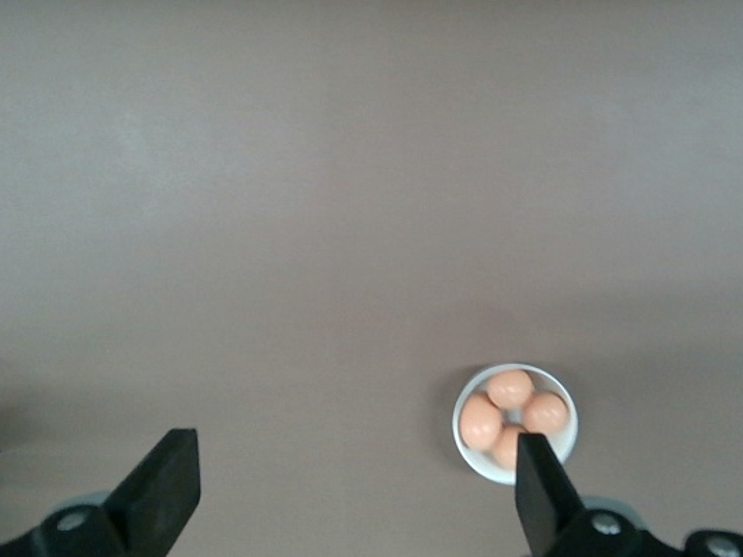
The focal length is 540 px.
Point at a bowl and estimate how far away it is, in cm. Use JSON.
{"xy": [480, 461], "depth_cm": 53.3}
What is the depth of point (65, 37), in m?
0.546
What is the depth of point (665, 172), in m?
0.554
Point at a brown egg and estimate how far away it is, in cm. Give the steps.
Pixel: (480, 416)
Edges: (463, 408), (496, 440)
Size in the image = sqrt((496 - 463)**2 + (440 - 408)**2) = 46 px
True size ~ 4.3 cm
Depth = focal length * true size / size in the image = 540 * 4.3 / 46 = 50.5 cm
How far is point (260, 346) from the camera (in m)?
0.567
